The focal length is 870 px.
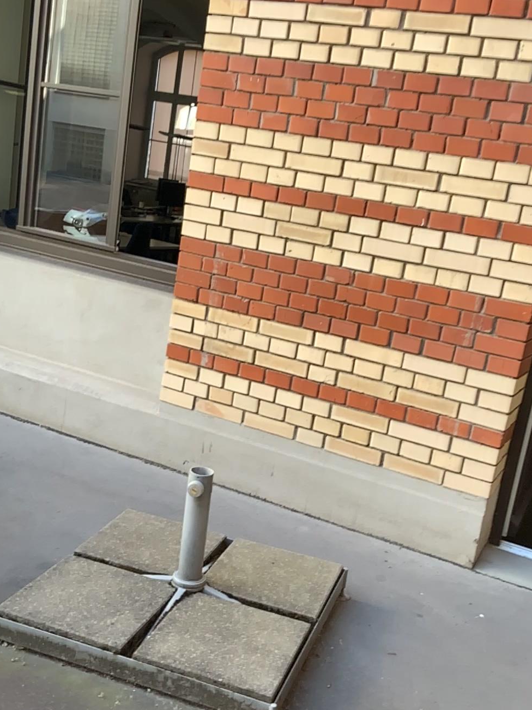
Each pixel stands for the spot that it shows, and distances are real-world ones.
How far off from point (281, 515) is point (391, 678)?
1.18 meters

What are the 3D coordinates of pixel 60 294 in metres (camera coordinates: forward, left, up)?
(4.42, 1.03, 0.30)

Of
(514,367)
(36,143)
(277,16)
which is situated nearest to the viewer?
(514,367)

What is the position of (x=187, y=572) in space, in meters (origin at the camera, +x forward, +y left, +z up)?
(2.74, 0.25, -0.69)

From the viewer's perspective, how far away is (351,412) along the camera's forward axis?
3609 mm

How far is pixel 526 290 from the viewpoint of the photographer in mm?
3243

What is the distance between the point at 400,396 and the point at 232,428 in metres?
0.80

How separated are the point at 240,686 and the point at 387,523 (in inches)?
56.0

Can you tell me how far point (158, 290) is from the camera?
13.5ft

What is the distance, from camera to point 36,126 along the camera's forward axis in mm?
4584

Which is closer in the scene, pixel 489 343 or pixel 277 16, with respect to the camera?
pixel 489 343

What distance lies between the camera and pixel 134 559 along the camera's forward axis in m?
2.81

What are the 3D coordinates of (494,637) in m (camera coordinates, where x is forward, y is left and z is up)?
(2.91, -0.77, -0.96)

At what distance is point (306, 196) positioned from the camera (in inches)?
142

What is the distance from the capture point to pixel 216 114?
12.3ft

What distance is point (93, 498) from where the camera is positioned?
11.6 ft

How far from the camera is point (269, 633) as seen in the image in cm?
252

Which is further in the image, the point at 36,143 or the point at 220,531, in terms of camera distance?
the point at 36,143

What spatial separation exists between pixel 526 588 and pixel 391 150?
177cm

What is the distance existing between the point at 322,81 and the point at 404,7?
41 centimetres

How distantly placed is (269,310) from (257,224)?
365mm

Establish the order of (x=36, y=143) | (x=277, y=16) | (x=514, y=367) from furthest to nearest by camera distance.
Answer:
(x=36, y=143) > (x=277, y=16) > (x=514, y=367)
